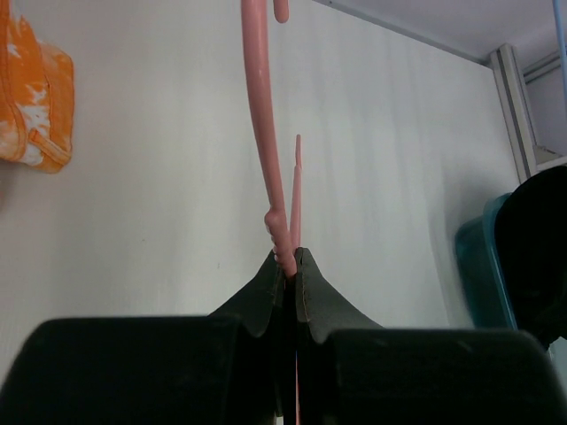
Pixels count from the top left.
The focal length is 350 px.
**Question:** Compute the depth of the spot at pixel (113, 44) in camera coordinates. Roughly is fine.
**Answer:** 40 cm

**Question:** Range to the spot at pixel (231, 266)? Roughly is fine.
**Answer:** 40 cm

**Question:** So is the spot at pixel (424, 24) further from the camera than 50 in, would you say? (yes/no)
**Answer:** no

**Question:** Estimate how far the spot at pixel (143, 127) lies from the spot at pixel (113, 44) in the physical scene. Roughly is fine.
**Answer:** 11 cm

